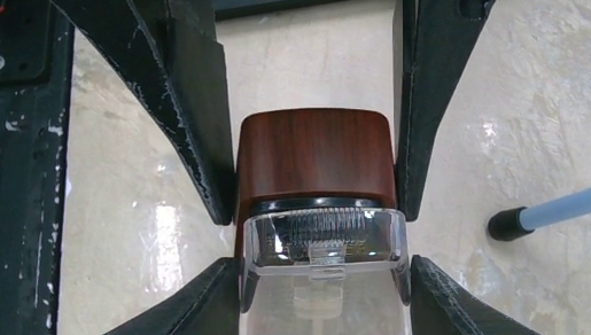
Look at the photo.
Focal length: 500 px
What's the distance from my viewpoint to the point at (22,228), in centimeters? 33.2 centimeters from the camera.
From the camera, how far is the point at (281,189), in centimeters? Estimated at 12.0 centimeters.
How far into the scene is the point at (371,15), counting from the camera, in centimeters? Looks like 38.6 centimeters.
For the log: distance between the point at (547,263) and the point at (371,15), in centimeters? ~22.0 centimeters
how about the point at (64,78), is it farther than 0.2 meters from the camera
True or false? True
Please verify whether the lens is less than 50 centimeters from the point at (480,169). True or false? True
